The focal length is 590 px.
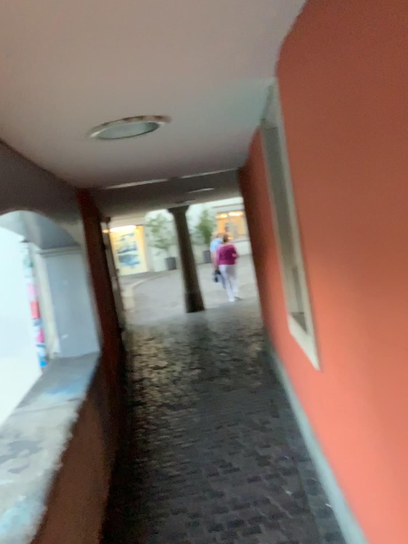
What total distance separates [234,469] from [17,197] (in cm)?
194

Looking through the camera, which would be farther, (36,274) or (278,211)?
(36,274)

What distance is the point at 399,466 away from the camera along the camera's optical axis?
4.79 feet

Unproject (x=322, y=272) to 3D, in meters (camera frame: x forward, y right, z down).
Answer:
(1.96, 0.39, 0.00)

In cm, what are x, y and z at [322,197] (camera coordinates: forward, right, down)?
(176, 35, -22)

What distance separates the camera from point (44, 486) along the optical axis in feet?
7.03

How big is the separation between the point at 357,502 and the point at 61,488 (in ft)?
3.56

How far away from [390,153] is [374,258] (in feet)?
0.93

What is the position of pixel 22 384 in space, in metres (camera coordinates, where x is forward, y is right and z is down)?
(3.55, -1.09, 0.68)

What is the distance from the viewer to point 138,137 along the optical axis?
3135 millimetres

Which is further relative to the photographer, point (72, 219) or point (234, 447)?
point (72, 219)

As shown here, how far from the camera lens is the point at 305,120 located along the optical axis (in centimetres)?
172

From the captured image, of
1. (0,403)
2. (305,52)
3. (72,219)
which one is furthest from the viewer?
(72,219)

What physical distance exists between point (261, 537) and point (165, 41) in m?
2.09

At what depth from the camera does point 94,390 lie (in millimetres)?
3857

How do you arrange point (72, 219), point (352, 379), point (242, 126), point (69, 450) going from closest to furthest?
point (352, 379) < point (69, 450) < point (242, 126) < point (72, 219)

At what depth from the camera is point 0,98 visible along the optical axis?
6.38ft

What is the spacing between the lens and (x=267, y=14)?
5.27 ft

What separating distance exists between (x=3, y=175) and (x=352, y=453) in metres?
1.84

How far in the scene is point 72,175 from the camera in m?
4.10

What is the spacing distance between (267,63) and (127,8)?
90 cm

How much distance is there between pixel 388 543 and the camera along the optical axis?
1.64m
